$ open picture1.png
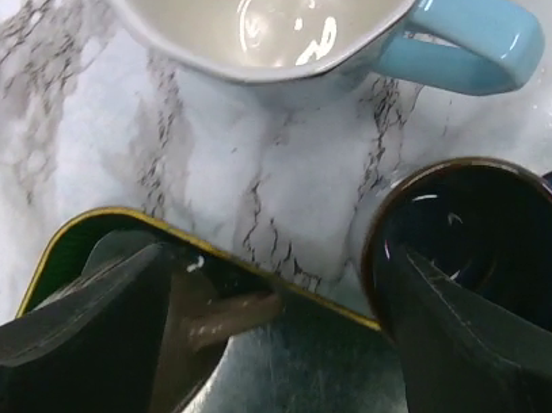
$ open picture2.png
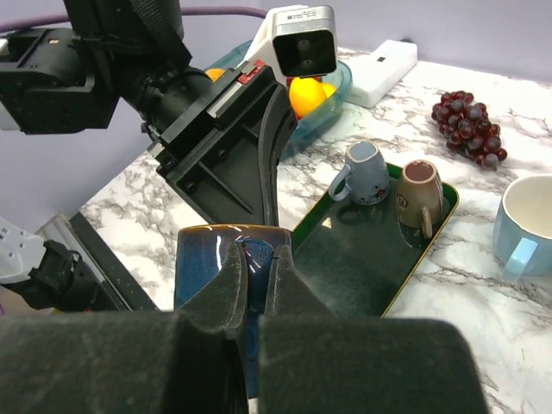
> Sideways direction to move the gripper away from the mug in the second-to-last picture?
Left.
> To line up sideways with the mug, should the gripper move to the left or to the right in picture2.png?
Right.
